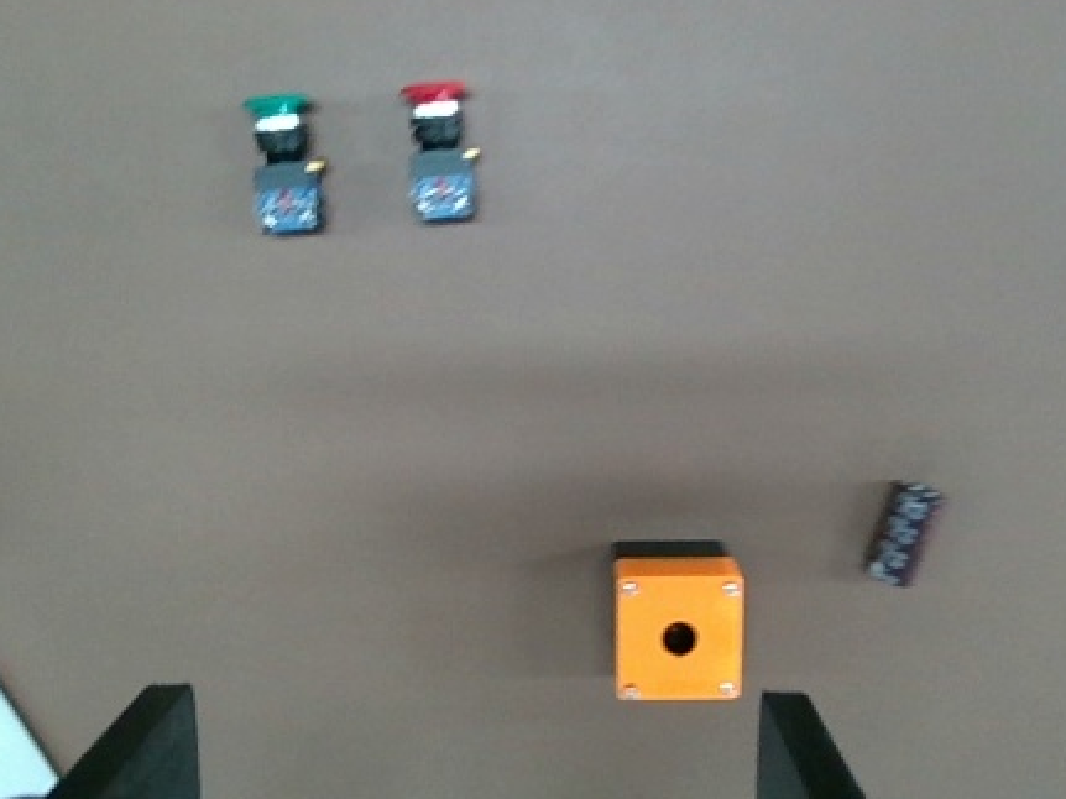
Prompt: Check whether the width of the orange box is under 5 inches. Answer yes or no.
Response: Yes

